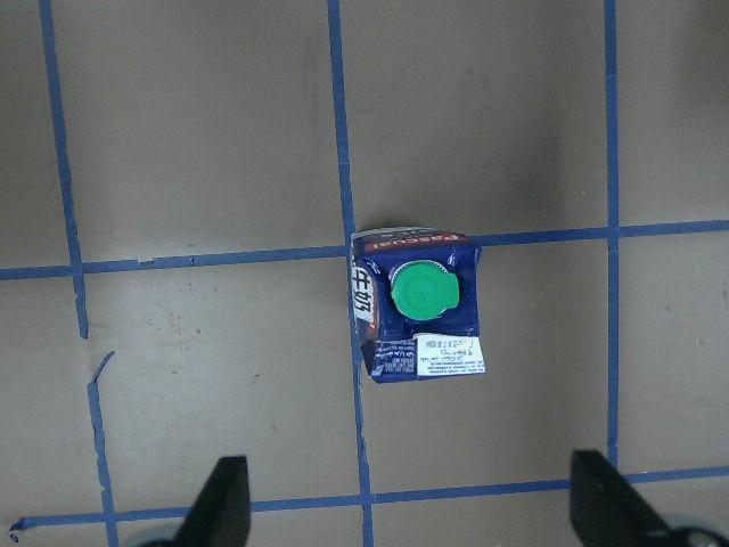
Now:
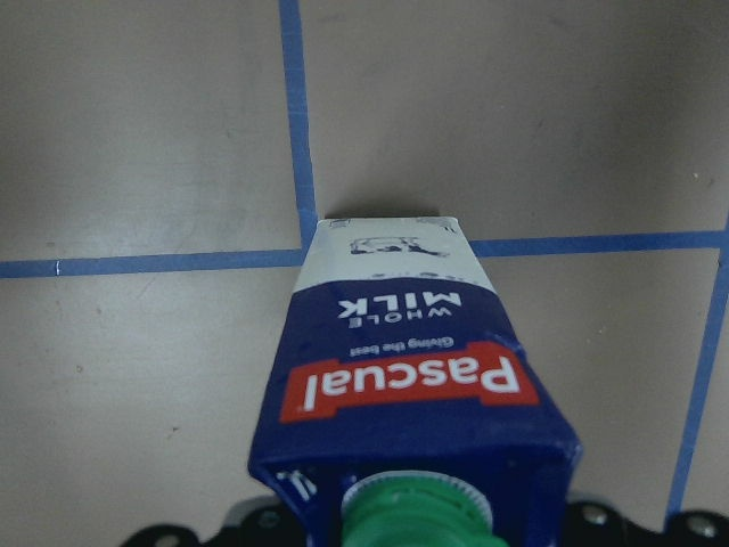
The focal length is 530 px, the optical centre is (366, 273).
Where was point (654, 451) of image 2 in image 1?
[590, 388]
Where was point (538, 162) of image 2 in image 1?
[486, 188]
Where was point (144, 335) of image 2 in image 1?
[243, 306]
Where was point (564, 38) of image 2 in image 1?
[494, 117]
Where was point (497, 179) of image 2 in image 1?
[463, 199]
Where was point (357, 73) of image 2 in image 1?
[377, 140]
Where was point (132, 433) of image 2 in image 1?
[229, 379]
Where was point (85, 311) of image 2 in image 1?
[207, 290]
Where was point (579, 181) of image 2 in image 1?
[512, 199]
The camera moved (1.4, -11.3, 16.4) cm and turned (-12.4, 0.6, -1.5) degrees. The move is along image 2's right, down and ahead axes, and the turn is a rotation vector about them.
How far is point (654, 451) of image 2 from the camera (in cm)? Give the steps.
In image 1: (590, 388)
Lens distortion: small
With the camera's turn undone = (590, 388) rotated by (12.4, -0.6, 1.5) degrees = (577, 277)
Disparity in y = 277 - 451 = -174 px
Pixels from centre = 277 - 273 = 4 px
Depth = (focal length * move down - pixels from centre * move ahead) / disparity = (530 * (-11.3) - 4 * 16.4) / (-174) = (-5989 - 65.6) / (-174) = -6054.6 / (-174) = 34.8 cm
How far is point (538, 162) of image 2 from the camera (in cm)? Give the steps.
In image 1: (486, 188)
Lens distortion: small
With the camera's turn undone = (486, 188) rotated by (12.4, -0.6, 1.5) degrees = (491, 68)
Disparity in y = 68 - 162 = -94 px
Pixels from centre = 68 - 273 = -205 px
Depth = (focal length * move down - pixels from centre * move ahead) / disparity = (530 * (-11.3) - (-205) * 16.4) / (-94) = (-5989 - (-3362)) / (-94) = -2627 / (-94) = 27.9 cm
